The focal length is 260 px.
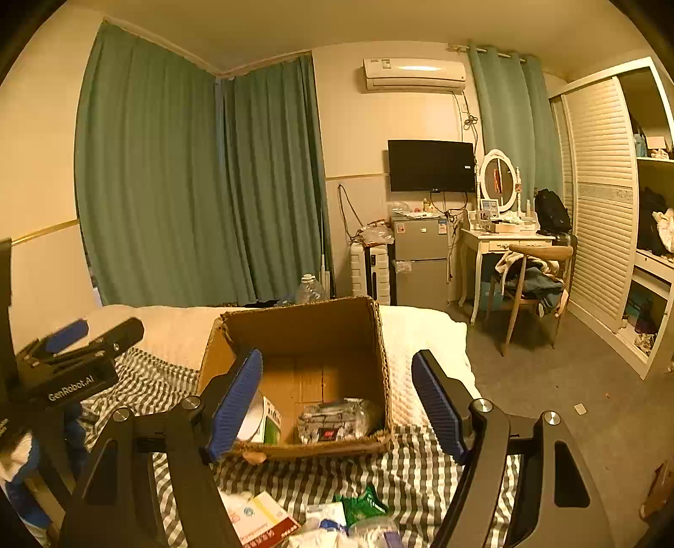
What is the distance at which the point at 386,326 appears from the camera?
0.595 metres

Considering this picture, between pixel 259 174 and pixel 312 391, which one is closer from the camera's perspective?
pixel 312 391

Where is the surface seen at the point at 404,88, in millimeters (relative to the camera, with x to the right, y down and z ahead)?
(546, -1519, 1694)

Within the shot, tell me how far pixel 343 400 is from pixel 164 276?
1.493 metres

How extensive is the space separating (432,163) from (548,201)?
1.075 m

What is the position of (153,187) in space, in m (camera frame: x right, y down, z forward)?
(-1.113, -0.533, 1.239)

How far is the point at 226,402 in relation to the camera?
7.7 cm

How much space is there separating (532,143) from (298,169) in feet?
6.834

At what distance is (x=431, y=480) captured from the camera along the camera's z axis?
10.60 inches

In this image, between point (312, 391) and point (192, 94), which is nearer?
point (312, 391)

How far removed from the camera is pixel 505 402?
3.334 ft

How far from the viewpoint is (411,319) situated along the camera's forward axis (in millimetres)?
625

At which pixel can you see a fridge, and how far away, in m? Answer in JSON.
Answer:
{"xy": [419, 261], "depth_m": 1.767}

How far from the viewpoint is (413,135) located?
182.2 cm

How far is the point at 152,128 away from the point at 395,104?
179.8 cm

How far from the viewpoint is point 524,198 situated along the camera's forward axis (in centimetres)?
172.8

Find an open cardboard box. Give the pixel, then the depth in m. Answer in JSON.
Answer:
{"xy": [296, 325], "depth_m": 0.430}

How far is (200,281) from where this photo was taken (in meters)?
1.760

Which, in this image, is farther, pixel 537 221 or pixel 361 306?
pixel 537 221

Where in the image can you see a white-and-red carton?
(259, 522)

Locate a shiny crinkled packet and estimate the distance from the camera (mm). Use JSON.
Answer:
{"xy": [334, 420], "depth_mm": 324}

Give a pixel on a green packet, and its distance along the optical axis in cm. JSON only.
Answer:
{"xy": [361, 505], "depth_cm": 25.6}

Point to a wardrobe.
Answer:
(614, 210)
